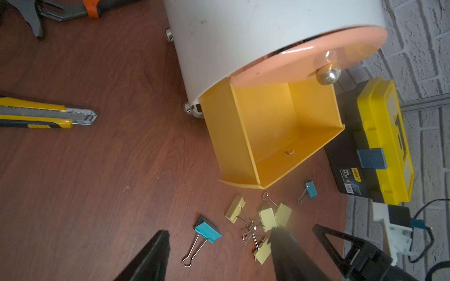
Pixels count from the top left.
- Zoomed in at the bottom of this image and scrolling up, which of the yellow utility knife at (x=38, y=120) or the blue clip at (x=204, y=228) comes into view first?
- The blue clip.
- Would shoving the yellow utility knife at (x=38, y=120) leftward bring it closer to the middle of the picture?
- No.
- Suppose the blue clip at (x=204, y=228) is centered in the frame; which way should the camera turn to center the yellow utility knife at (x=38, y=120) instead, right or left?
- Left.
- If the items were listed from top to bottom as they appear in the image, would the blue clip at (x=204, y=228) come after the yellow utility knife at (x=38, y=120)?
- Yes.
